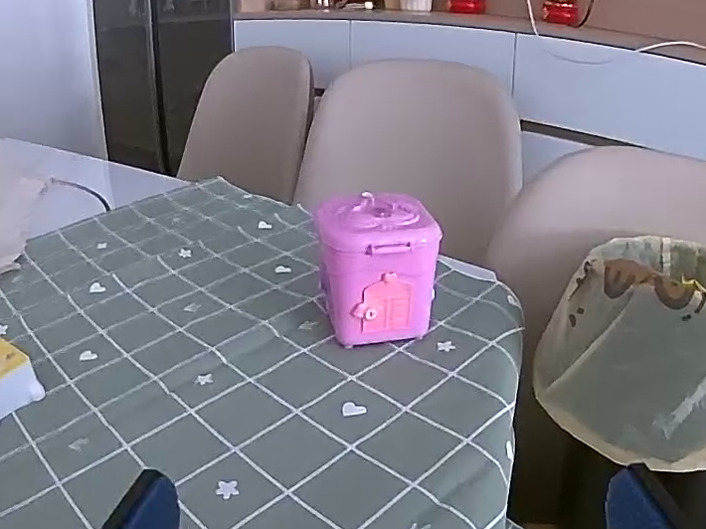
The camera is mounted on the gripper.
If the yellow bag at (690,372) had to be moved to sit on the centre marker, should it go right or left?
Left
Would the yellow bag at (690,372) sit on the right once the photo is rotated through 180 degrees?
No
If the green checked cloth at (238,451) were slid straight up to the top edge of the photo, would it still be in the left half?
Yes
